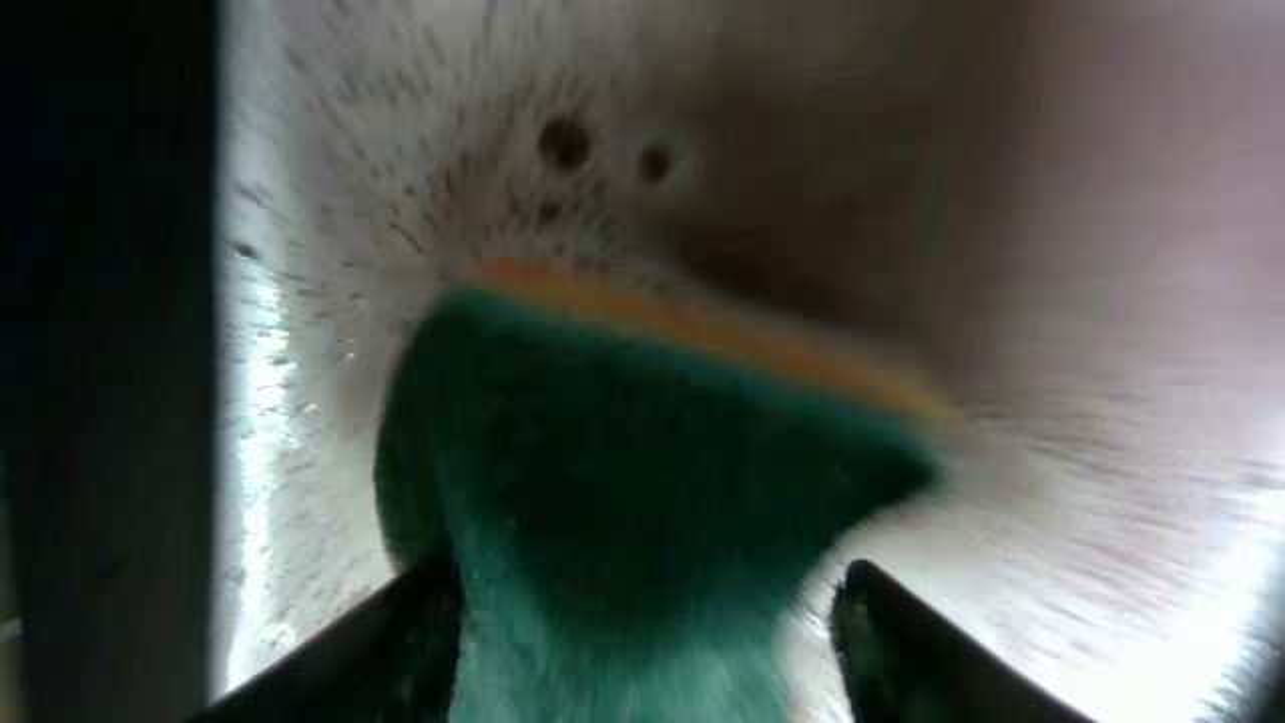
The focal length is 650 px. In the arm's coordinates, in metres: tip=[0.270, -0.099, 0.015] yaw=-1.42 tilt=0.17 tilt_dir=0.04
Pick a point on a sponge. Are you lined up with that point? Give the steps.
Sponge: at (625, 483)
Spot straight below the gripper: (640, 593)
Offset right in the image: about -0.002 m
Offset up in the image: about 0.019 m
Image right, in the arm's axes = (cos(yaw), sin(yaw)) = (cos(-1.42), sin(-1.42)) = (0.150, -0.989)
Image up, in the arm's axes = (-sin(yaw), cos(yaw)) = (0.989, 0.150)
Move = offset right * image right + offset up * image up = -0.002 * (0.150, -0.989) + 0.019 * (0.989, 0.150) = (0.018, 0.005) m
Goal = tip + move = (0.270, -0.099) + (0.018, 0.005) = (0.288, -0.094) m
Distance to move = sqrt(0.018^2 + 0.005^2) = 0.019 m
Lined up (within 0.02 m)? 0.019 < 0.02, so yes
